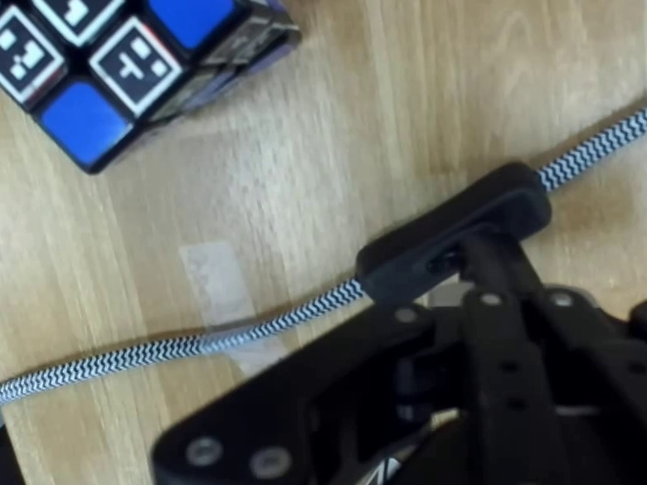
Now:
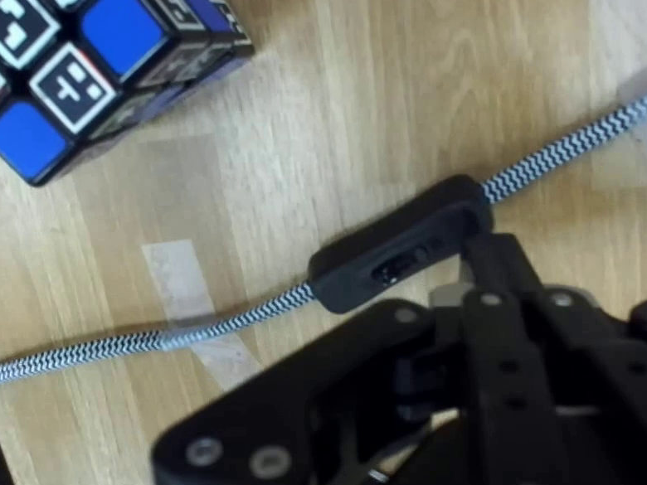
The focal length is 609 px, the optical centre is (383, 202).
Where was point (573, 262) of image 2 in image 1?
[630, 248]
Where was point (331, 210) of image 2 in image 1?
[380, 203]
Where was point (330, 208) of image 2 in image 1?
[379, 200]
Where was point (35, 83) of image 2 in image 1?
[95, 61]
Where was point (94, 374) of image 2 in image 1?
[125, 386]
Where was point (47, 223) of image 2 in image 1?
[79, 225]
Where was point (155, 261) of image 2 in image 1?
[192, 263]
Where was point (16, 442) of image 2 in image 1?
[37, 464]
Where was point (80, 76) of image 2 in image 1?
[144, 52]
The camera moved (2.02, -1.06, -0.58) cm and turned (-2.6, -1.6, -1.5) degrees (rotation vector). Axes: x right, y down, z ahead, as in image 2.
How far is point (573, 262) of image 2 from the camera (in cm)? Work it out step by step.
Match in image 1: (630, 248)
Lens distortion: small
With the camera's turn undone = (630, 248) rotated by (2.6, 1.6, 1.5) degrees = (648, 227)
Parallax in x = 648 - 573 = 75 px
Pixels from centre = 648 - 383 = 265 px
Depth = (focal length * move right - pixels from centre * move ahead) / parallax = (609 * 2.02 - 265 * (-0.58)) / 75 = (1230.18 - (-153.7)) / 75 = 1383.88 / 75 = 18.5 cm
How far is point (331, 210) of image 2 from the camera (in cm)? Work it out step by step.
Match in image 1: (380, 203)
Lens distortion: small
With the camera's turn undone = (380, 203) rotated by (2.6, 1.6, 1.5) degrees = (397, 175)
Parallax in x = 397 - 331 = 66 px
Pixels from centre = 397 - 383 = 14 px
Depth = (focal length * move right - pixels from centre * move ahead) / parallax = (609 * 2.02 - 14 * (-0.58)) / 66 = (1230.18 - (-8.12)) / 66 = 1238.3 / 66 = 18.8 cm
